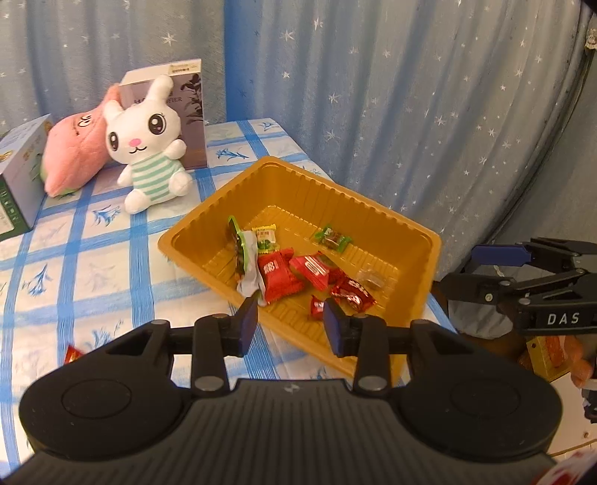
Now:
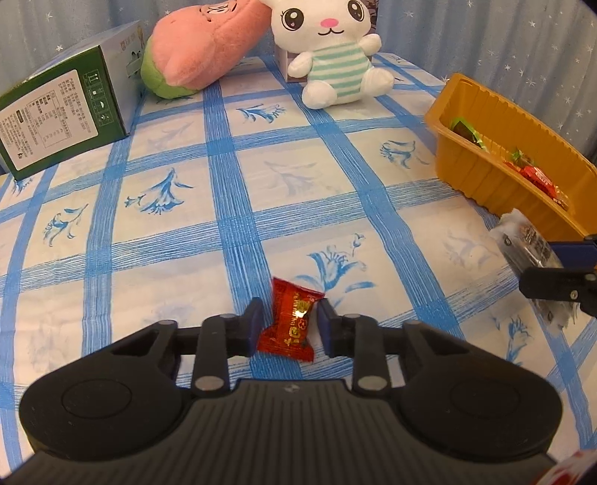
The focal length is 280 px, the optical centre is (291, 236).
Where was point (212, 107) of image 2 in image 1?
[81, 207]
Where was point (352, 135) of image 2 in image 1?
[152, 236]
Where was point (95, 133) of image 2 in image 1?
[12, 227]
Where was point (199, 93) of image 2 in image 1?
[80, 190]
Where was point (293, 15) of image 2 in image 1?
[113, 138]
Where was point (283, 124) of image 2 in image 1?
[113, 227]
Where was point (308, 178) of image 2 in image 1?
[107, 278]
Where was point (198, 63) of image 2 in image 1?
[65, 178]
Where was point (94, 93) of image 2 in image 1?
[6, 203]
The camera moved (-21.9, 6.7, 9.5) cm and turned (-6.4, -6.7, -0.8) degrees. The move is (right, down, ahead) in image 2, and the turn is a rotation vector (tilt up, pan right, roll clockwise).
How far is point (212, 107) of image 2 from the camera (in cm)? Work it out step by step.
Match in image 1: (81, 207)
Lens distortion: too large to triangulate
Estimated depth ≈ 32.2 cm
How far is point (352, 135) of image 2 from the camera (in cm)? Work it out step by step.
Match in image 1: (152, 236)
Lens distortion: too large to triangulate
Estimated depth ≈ 28.5 cm
